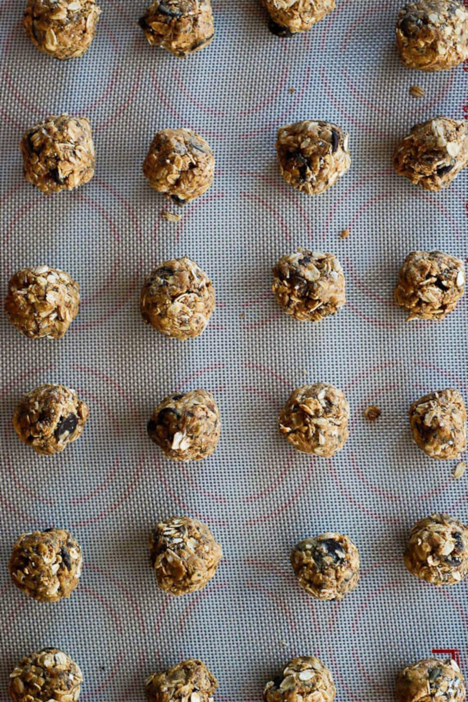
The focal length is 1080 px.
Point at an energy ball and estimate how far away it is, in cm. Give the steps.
Position in the image: (178, 299)
Edges: (174, 258), (181, 339)
Size in pixels = sqrt((181 - 174)^2 + (339 - 258)^2) = 81 px
Real size ≈ 3.6 cm
Distance from the camera = focal length * real size / size in pixels = 1080 * 3.6 / 81 = 48.0 cm
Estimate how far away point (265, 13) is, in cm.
50.3
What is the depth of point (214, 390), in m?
0.499
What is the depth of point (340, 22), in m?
0.505
